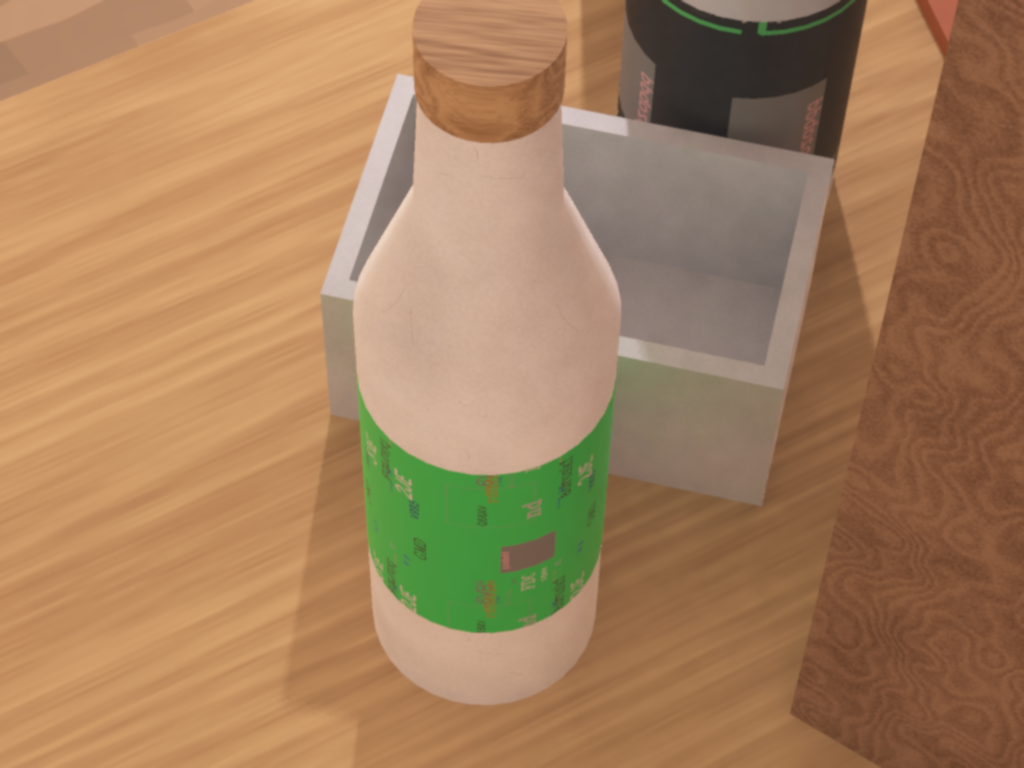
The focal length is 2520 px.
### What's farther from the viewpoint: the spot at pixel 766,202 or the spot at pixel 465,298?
the spot at pixel 766,202

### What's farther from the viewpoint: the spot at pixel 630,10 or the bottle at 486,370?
the spot at pixel 630,10

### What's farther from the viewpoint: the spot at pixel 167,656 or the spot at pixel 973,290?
the spot at pixel 167,656

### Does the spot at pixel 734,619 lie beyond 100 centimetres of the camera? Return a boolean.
false

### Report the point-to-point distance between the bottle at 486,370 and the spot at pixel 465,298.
1.9 centimetres

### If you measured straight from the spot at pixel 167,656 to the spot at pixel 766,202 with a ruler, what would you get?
20.7 centimetres

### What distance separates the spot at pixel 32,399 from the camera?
71.3 centimetres

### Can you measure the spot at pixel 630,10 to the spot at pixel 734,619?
16.9 centimetres

